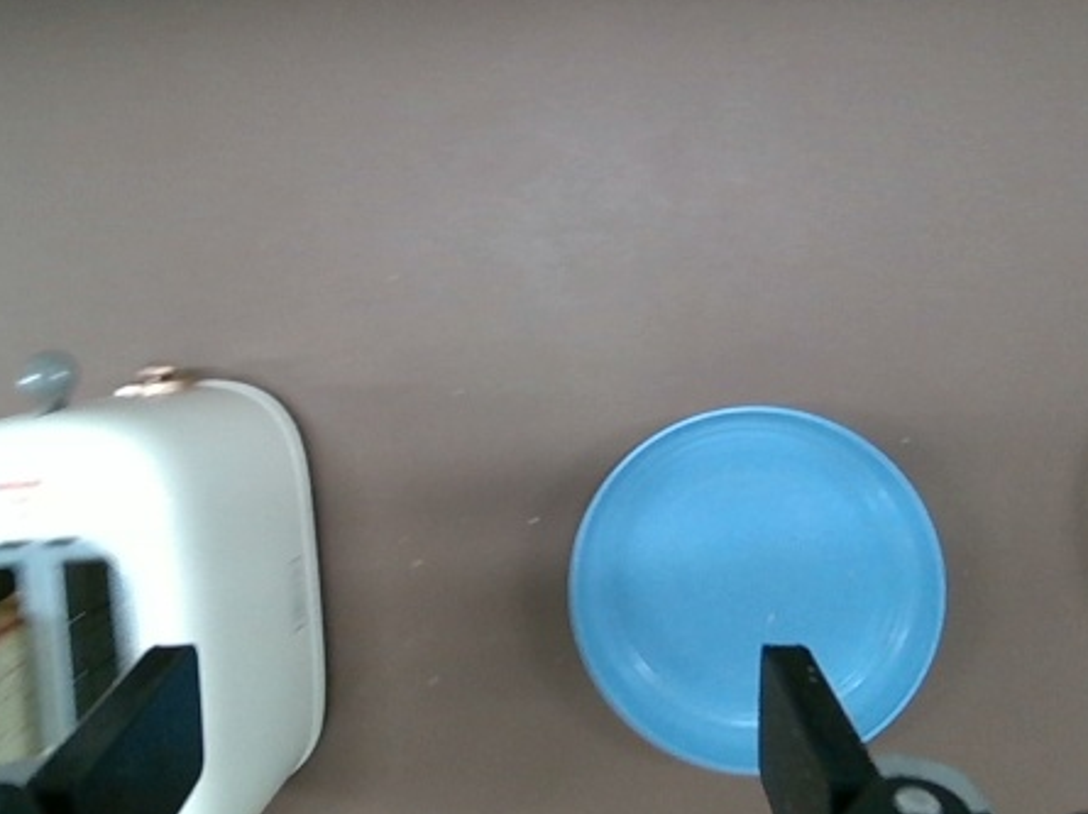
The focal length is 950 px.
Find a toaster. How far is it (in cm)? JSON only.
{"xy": [140, 514], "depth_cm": 39.1}
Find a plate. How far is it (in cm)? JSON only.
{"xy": [756, 526], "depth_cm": 52.0}
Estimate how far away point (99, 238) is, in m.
0.56
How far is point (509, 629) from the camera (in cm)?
53.8
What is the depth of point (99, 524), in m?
0.39
